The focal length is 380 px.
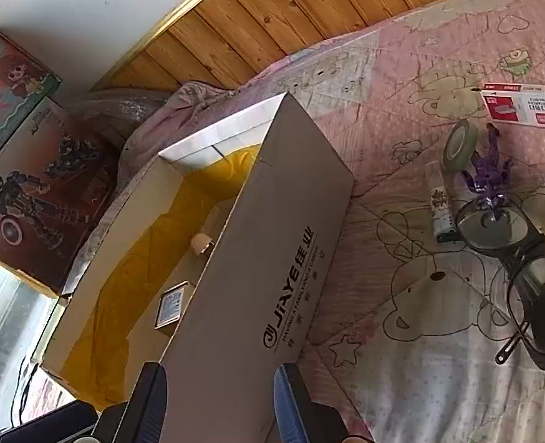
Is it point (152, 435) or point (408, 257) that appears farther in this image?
point (408, 257)

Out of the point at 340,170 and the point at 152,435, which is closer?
the point at 152,435

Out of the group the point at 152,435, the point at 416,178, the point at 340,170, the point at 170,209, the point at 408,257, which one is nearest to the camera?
the point at 152,435

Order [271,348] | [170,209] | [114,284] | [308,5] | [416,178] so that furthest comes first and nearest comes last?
1. [308,5]
2. [170,209]
3. [114,284]
4. [416,178]
5. [271,348]

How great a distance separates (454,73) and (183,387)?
434 millimetres

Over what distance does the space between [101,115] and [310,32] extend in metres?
0.590

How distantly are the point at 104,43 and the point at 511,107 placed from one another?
2.883 feet

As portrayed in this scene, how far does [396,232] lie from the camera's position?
1.048 ft

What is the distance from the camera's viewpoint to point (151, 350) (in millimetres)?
428

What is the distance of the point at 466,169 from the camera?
30.2 cm

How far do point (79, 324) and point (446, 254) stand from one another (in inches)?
14.53

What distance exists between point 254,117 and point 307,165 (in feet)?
0.262

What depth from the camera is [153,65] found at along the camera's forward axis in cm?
84.7

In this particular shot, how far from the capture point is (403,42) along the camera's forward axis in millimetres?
519

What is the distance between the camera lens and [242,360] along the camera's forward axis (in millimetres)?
248

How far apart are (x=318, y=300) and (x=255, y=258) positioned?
89mm

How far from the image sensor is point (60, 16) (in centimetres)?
75.6

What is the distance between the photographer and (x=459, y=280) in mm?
253

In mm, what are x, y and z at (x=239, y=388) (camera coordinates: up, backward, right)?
(-113, -243, -21)

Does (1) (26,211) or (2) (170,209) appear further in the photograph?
(1) (26,211)

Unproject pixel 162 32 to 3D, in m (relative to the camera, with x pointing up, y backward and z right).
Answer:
(0.429, -0.760, -0.227)

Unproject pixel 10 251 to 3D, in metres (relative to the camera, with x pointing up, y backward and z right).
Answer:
(-0.053, -0.734, -0.598)

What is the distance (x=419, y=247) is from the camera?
0.969 ft
